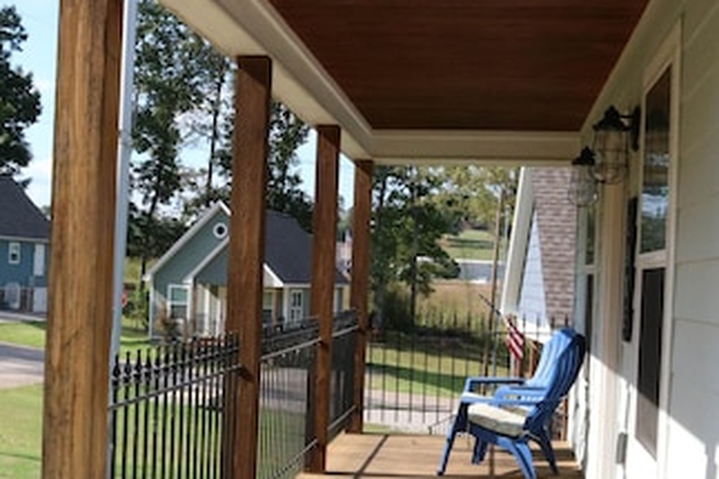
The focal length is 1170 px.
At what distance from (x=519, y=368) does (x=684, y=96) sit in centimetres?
1208

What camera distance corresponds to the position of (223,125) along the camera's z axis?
39296mm

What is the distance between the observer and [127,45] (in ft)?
24.6

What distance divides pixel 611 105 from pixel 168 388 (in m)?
3.59

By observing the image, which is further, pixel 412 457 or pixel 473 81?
pixel 412 457

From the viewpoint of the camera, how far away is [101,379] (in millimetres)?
3070

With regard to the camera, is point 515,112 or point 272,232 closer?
point 515,112

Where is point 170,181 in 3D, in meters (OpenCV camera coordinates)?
(-6.38, -1.95, 39.07)

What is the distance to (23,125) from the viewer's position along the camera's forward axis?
47908 millimetres

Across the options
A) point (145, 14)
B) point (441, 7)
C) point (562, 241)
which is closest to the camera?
point (441, 7)

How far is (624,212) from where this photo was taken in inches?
229

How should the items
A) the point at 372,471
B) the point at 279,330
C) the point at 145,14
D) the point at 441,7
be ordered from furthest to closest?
the point at 145,14 → the point at 372,471 → the point at 279,330 → the point at 441,7

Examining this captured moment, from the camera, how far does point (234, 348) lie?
16.9 ft

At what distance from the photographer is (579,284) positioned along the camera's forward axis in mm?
8484

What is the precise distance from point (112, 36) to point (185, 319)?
2624cm

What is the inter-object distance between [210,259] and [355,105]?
21135mm

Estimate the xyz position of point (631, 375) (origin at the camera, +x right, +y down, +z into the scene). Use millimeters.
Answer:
(1215, 611, 5317)

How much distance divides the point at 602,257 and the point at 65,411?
4161 mm

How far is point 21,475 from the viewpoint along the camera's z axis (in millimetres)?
9584

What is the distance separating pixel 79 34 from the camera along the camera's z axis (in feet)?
9.87

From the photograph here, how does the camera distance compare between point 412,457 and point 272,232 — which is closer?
point 412,457

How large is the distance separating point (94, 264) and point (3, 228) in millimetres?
35732

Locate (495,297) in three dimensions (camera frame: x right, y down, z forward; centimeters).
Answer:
(350, 151, 3049)
